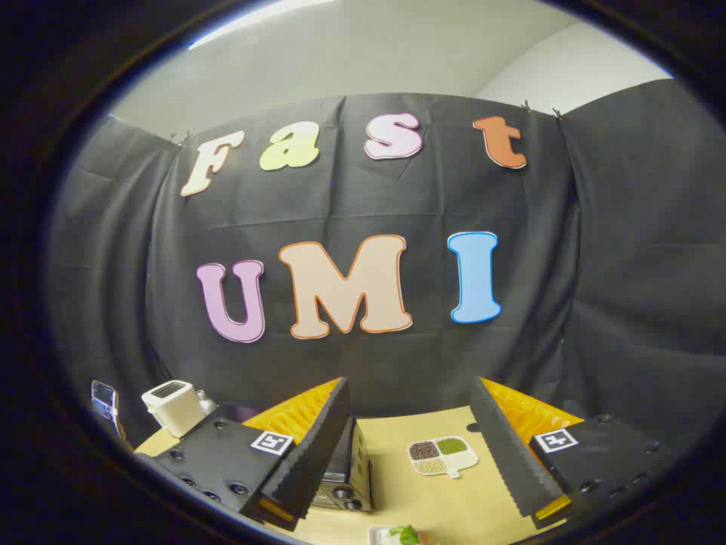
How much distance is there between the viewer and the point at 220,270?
75.0 cm

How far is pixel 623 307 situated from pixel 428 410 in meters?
0.743

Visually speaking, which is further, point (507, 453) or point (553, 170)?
point (553, 170)

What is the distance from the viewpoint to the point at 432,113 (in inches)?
28.45

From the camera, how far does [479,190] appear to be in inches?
27.56

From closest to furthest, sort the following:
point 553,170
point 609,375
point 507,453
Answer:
1. point 507,453
2. point 609,375
3. point 553,170

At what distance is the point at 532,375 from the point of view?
669mm

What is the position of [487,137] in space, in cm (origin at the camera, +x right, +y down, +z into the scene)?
(42.3, -59.1, 70.6)

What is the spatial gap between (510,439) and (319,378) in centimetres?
75.1

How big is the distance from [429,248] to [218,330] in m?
0.780

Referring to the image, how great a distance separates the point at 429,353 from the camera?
689 millimetres

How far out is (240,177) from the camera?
75.7cm

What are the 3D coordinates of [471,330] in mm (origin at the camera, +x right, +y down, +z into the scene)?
(325, 204, 684)

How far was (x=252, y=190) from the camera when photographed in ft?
2.460

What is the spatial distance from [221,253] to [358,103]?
31.11 inches

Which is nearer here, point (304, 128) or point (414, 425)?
point (414, 425)

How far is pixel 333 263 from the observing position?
28.08 inches
